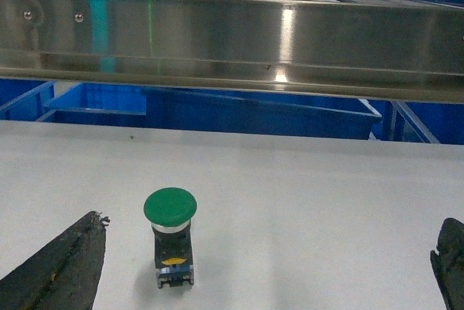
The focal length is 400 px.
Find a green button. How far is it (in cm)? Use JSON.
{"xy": [171, 236], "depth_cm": 28.4}
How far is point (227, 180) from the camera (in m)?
0.439
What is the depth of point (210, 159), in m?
0.470
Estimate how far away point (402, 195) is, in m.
0.434
